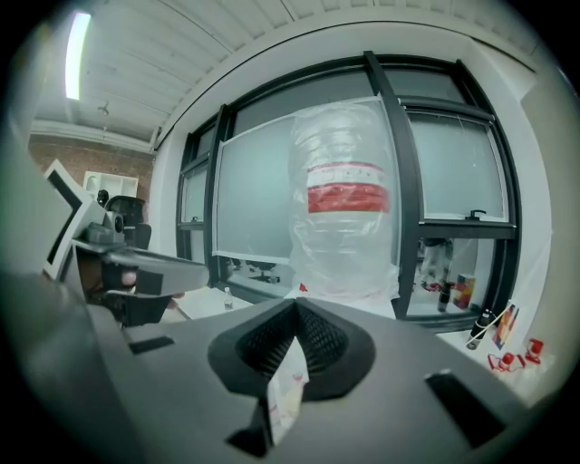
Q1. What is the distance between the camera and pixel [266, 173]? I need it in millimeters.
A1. 1049 mm

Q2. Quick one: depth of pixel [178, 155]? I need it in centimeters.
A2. 161.2 cm

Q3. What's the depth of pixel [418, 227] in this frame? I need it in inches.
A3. 22.3 in

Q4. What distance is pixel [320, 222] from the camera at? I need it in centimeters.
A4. 25.9 cm

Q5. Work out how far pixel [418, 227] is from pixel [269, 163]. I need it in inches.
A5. 43.4 in

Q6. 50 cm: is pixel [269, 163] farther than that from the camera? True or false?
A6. true

